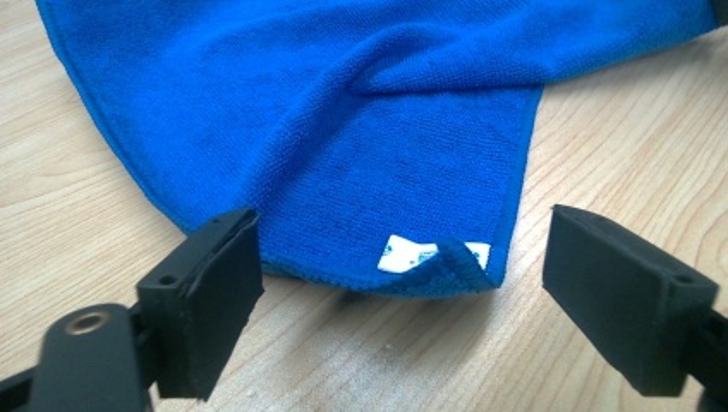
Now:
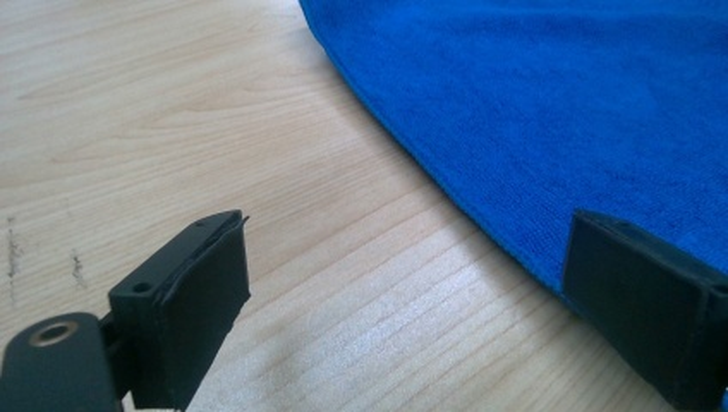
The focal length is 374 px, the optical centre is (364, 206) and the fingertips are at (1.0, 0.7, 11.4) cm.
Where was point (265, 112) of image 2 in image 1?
[61, 200]
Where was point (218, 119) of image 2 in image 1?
[5, 217]
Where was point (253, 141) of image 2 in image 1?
[38, 239]
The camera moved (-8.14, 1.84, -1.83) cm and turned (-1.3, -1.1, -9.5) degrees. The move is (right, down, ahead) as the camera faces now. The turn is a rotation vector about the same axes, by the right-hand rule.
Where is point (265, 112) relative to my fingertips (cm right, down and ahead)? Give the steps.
Match in image 1: (61, 200)
Lens distortion: small
Without the rotation = (61, 200) rotated by (1.3, 1.1, 9.5) degrees = (78, 143)
Parallax in x = 78 - 265 = -187 px
Pixels from centre = 78 - 364 = -286 px
Depth = (focal length * move right - pixels from centre * move ahead) / parallax = (374 * (-8.14) - (-286) * (-1.83)) / (-187) = (-3044.36 - 523.38) / (-187) = -3567.74 / (-187) = 19.1 cm
Right of the camera = (x - centre x) * depth / focal length = (265 - 364) * 19.1 / 374 = -5.1 cm
Down from the camera = (y - centre y) * depth / focal length = (112 - 206) * 19.1 / 374 = -4.8 cm
Offset = (right, down, depth) - fingertips = (-5.1, -4.8, 19.1) - (1.0, 0.7, 11.4) = (-6.1, -5.5, 7.7) cm
Would the fingertips close on that exact spot? no
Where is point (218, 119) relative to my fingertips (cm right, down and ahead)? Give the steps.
Match in image 1: (5, 217)
Lens distortion: small
Without the rotation = (5, 217) rotated by (1.3, 1.1, 9.5) degrees = (22, 151)
Parallax in x = 22 - 218 = -196 px
Pixels from centre = 22 - 364 = -342 px
Depth = (focal length * move right - pixels from centre * move ahead) / parallax = (374 * (-8.14) - (-342) * (-1.83)) / (-196) = (-3044.36 - 625.86) / (-196) = -3670.22 / (-196) = 18.7 cm
Right of the camera = (x - centre x) * depth / focal length = (218 - 364) * 18.7 / 374 = -7.3 cm
Down from the camera = (y - centre y) * depth / focal length = (119 - 206) * 18.7 / 374 = -4.3 cm
Offset = (right, down, depth) - fingertips = (-7.3, -4.3, 18.7) - (1.0, 0.7, 11.4) = (-8.3, -5.0, 7.3) cm
Would the fingertips close on that exact spot? no
